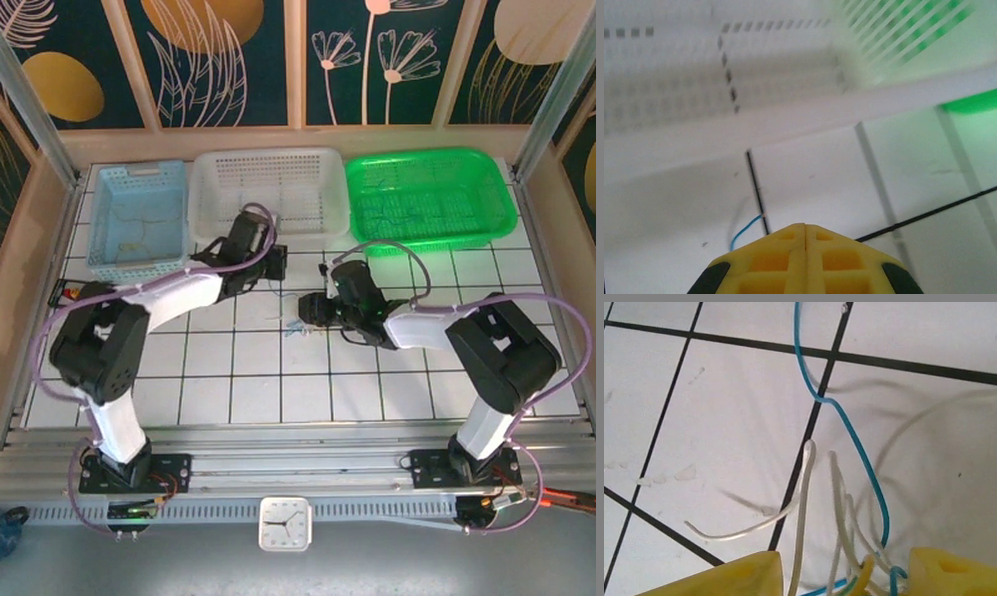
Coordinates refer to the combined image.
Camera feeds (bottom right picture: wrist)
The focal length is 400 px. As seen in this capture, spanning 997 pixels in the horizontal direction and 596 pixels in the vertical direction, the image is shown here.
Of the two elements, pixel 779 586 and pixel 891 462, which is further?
pixel 891 462

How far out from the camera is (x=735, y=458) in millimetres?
184

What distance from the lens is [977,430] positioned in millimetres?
122

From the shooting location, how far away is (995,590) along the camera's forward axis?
0.069 meters

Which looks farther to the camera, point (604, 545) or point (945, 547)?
point (604, 545)

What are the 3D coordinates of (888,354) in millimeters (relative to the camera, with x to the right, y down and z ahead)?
(34, -36, 146)

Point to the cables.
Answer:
(837,511)

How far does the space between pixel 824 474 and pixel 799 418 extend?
2.8 cm

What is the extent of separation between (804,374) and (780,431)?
2.6 cm

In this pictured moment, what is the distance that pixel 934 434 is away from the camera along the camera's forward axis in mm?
131

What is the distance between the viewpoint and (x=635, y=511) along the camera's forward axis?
8.71 inches

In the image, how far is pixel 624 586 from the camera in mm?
215

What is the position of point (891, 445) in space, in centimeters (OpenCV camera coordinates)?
(3.3, -0.1, 13.9)

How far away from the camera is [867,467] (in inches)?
5.60

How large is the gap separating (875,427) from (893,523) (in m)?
0.035

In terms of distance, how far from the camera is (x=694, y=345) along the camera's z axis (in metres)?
0.218

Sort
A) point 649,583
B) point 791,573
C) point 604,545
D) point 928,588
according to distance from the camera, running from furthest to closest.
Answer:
point 604,545
point 649,583
point 791,573
point 928,588

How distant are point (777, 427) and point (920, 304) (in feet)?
0.253
